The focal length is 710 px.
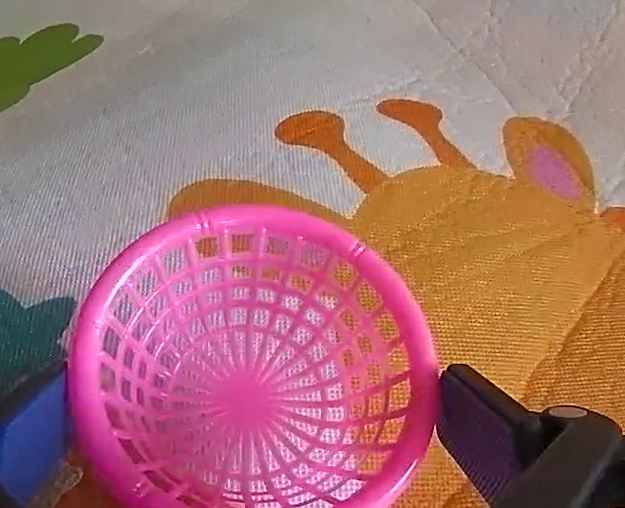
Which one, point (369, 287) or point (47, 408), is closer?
point (47, 408)

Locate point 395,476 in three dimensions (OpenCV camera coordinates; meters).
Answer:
(0.017, 0.044, 0.134)

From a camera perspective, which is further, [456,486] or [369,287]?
[456,486]

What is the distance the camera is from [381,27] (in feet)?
1.177

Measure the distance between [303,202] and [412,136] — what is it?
66 millimetres

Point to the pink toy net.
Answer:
(249, 374)

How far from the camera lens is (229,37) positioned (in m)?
0.338

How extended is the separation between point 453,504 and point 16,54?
1.151 ft

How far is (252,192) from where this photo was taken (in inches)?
9.70

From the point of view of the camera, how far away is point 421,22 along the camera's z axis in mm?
371

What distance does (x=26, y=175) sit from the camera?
250mm

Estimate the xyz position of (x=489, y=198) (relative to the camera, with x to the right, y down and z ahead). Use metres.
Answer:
(0.068, -0.020, 0.265)

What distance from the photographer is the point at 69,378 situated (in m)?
0.125

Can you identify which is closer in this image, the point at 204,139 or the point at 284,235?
the point at 284,235

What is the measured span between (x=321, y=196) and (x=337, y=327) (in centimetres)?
10.8

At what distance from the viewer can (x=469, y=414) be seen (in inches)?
4.78

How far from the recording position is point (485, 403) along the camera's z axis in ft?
0.384

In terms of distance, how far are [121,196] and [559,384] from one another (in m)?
0.160
